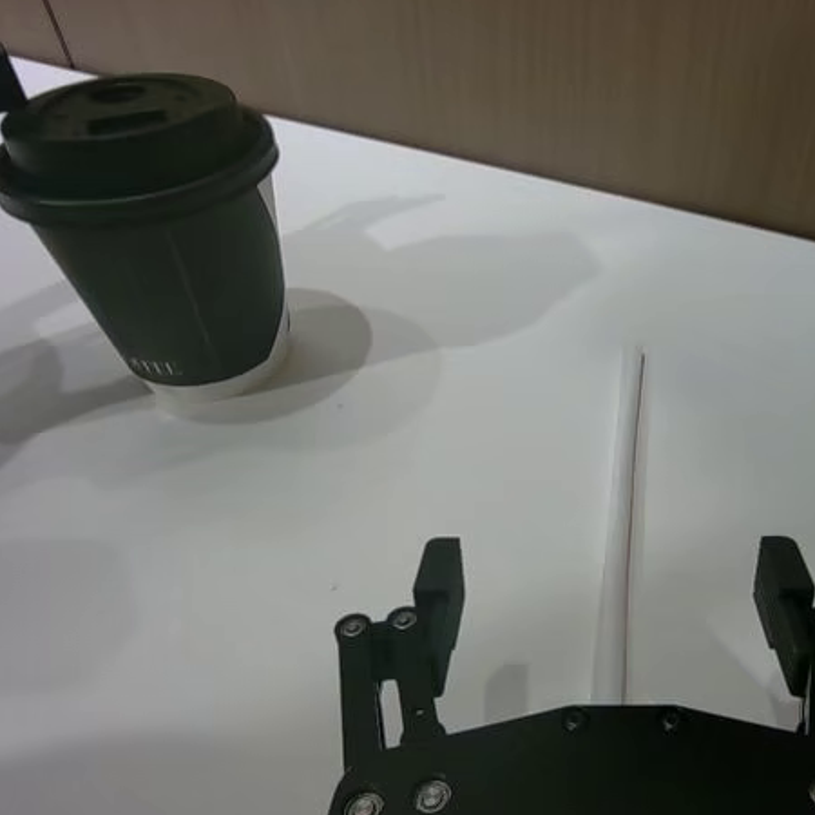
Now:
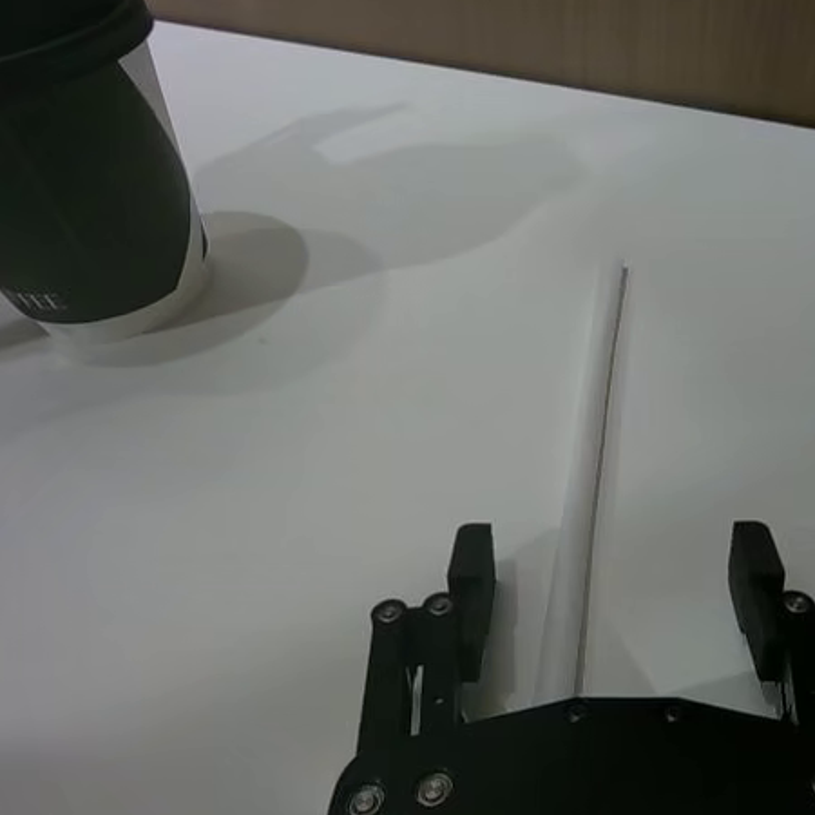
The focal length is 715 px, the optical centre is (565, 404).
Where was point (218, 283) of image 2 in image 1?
[296, 352]
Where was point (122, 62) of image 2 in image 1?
[259, 187]
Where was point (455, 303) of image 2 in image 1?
[502, 379]
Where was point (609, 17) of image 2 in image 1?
[626, 133]
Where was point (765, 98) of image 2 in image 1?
[757, 208]
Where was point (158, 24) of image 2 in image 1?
hidden
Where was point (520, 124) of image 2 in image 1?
[547, 219]
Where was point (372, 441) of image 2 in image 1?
[440, 495]
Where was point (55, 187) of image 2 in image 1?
[194, 279]
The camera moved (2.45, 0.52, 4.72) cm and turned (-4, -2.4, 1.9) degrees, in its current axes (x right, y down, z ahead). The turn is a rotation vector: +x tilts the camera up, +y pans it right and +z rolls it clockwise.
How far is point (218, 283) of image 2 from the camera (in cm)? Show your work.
Same point in image 1: (296, 352)
Lens distortion: small
Corrected for the turn = (296, 352) rotated by (4, 2.4, -1.9) degrees = (326, 311)
Disparity in x = 326 - 218 = 108 px
Pixels from centre = 326 - 565 = -239 px
Depth = (focal length * move right - pixels from centre * move ahead) / disparity = (715 * 2.45 - (-239) * 4.72) / 108 = (1751.75 - (-1128.08)) / 108 = 2879.83 / 108 = 26.7 cm
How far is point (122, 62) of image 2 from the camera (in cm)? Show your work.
Same point in image 1: (259, 187)
Lens distortion: small
Corrected for the turn = (259, 187) rotated by (4, 2.4, -1.9) degrees = (279, 145)
Disparity in x = 279 - 122 = 157 px
Pixels from centre = 279 - 565 = -286 px
Depth = (focal length * move right - pixels from centre * move ahead) / disparity = (715 * 2.45 - (-286) * 4.72) / 157 = (1751.75 - (-1349.92)) / 157 = 3101.67 / 157 = 19.8 cm
